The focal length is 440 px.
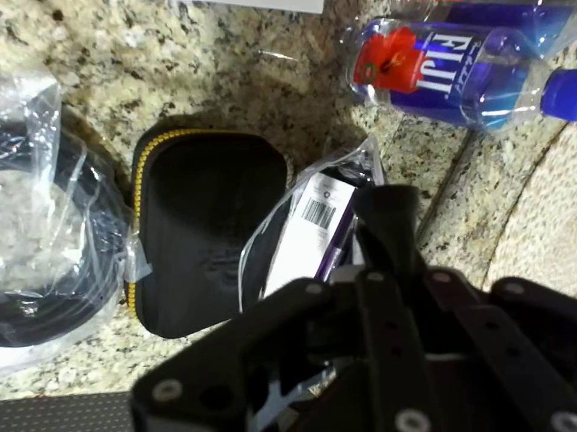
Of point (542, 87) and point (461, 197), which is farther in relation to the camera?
point (461, 197)

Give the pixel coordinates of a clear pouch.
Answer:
(309, 225)

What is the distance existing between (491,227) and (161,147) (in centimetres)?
29.4

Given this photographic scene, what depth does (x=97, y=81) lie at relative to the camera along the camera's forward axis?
0.26 metres

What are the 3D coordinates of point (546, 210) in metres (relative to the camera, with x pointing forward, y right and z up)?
(0.448, 0.269, 0.006)

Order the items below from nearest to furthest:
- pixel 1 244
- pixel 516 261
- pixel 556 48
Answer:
1. pixel 1 244
2. pixel 556 48
3. pixel 516 261

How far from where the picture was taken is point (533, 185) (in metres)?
0.40

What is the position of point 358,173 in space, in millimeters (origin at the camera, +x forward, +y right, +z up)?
(348, 56, 34)

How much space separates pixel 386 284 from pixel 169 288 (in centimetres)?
18.8

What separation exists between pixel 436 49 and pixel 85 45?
221 millimetres

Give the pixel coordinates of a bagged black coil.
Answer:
[9,233]

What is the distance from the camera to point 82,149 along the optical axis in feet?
0.81

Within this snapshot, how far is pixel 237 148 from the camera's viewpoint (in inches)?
10.96

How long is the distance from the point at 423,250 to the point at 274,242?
144 millimetres

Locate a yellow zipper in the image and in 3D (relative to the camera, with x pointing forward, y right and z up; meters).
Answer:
[137, 188], at (0.262, -0.088, 0.016)

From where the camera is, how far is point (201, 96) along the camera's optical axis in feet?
0.98

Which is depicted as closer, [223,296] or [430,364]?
[430,364]

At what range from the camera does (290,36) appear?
1.063 ft

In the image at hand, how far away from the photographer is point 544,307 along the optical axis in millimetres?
109

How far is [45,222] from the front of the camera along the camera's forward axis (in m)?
0.25
